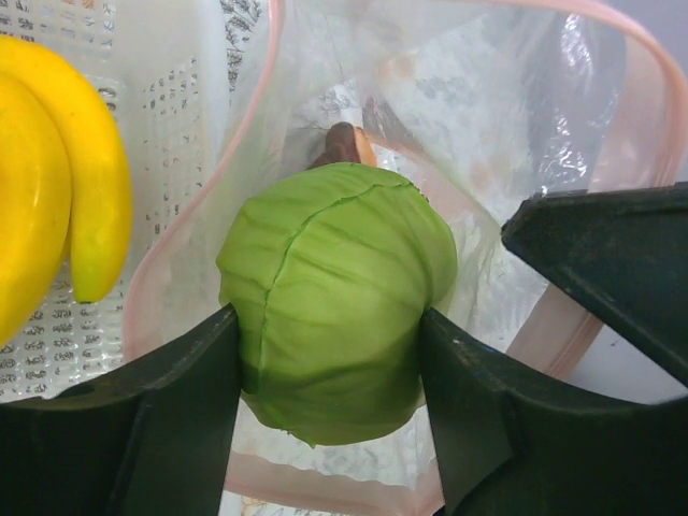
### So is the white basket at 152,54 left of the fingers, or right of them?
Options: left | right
left

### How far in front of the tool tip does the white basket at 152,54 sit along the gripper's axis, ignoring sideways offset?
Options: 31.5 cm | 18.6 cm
18.6 cm

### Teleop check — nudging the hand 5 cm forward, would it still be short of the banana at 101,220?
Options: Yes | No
Yes

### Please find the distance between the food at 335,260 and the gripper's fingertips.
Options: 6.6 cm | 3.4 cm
3.4 cm

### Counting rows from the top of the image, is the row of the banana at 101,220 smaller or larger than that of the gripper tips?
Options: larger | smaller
smaller

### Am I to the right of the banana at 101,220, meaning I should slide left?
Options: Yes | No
Yes

